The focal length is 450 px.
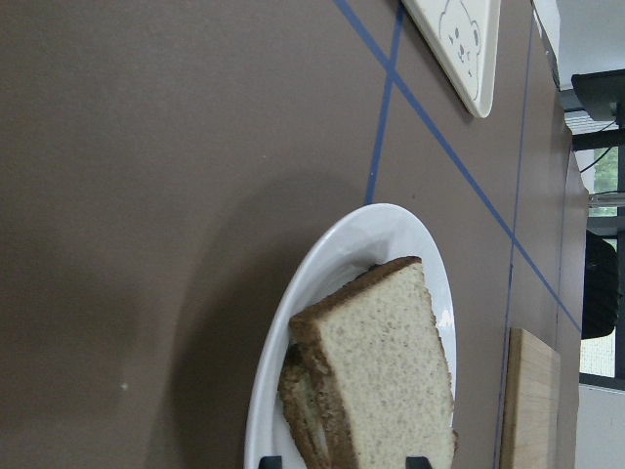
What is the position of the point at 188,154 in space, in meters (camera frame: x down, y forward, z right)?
(-0.035, 0.197, -0.054)

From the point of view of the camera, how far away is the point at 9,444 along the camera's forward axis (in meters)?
0.14

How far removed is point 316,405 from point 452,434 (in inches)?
4.40

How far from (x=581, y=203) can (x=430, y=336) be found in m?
1.11

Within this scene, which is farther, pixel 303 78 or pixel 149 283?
pixel 303 78

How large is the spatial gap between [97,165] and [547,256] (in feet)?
2.76

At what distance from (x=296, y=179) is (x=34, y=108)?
5.34 inches

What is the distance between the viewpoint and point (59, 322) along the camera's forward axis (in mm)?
155

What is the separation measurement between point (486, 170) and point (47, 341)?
0.50 m

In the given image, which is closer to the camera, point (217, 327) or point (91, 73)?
point (91, 73)

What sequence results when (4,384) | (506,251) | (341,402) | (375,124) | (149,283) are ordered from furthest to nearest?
(506,251) → (375,124) → (341,402) → (149,283) → (4,384)

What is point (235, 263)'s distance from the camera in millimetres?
219

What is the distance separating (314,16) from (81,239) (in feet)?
0.62

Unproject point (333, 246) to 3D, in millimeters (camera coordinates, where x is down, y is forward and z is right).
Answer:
(5, 228, 11)

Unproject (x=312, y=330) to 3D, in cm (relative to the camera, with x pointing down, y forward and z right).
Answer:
(4.2, 20.1, 0.0)

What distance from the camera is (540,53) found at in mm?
775

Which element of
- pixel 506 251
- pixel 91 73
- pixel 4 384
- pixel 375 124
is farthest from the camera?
pixel 506 251

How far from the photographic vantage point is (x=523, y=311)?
69.2 centimetres

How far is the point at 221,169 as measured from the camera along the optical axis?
21.1 centimetres

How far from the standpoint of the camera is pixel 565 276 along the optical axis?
1000 mm

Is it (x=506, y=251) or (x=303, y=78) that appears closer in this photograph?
(x=303, y=78)

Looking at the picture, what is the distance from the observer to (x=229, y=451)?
8.52 inches

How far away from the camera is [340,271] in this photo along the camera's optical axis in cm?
26.1
